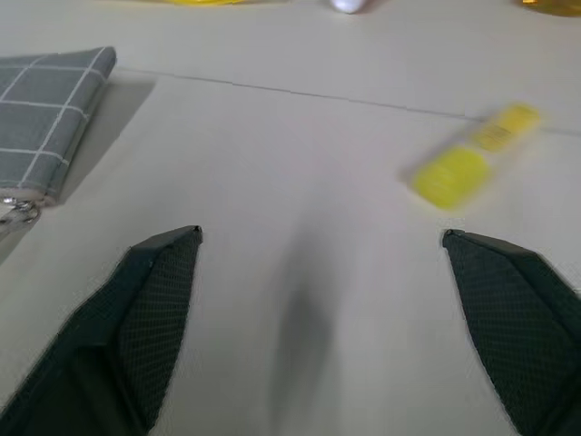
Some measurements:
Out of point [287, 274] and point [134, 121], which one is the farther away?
Point [134, 121] is deeper.

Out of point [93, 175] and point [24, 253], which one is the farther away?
Point [93, 175] is deeper.

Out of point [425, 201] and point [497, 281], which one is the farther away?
Point [425, 201] is deeper.

